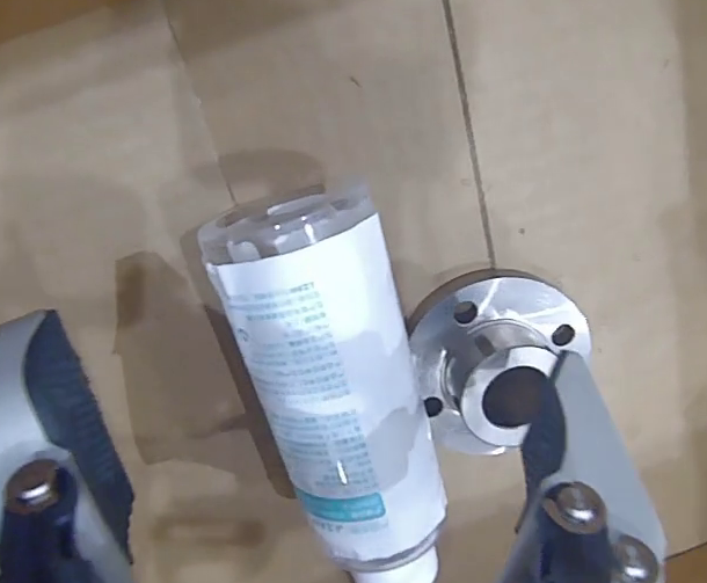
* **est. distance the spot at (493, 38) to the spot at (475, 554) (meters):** 0.187
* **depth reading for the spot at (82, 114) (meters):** 0.156
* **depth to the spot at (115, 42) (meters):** 0.153
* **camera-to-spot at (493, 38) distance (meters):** 0.167
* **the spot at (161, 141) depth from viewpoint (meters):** 0.162
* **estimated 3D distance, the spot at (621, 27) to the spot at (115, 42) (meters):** 0.145
